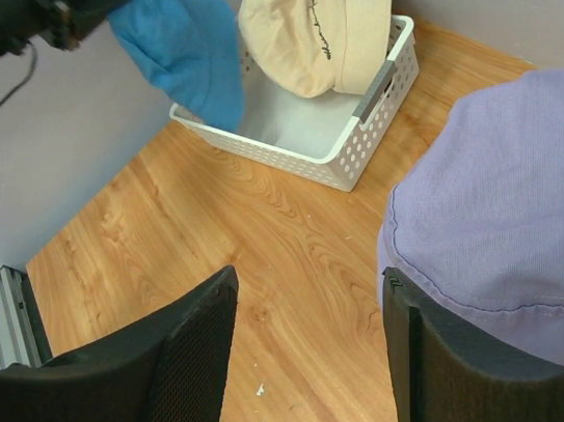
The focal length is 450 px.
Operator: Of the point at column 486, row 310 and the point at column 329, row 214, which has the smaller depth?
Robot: The point at column 486, row 310, by the look of it.
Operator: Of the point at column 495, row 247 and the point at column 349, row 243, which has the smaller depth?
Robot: The point at column 495, row 247, by the look of it.
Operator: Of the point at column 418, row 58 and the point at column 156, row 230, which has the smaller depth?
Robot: The point at column 418, row 58, by the look of it.
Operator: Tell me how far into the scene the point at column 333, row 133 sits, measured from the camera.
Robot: Looks like 23 in.
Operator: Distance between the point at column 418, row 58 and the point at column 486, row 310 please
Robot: Close to 19 in.
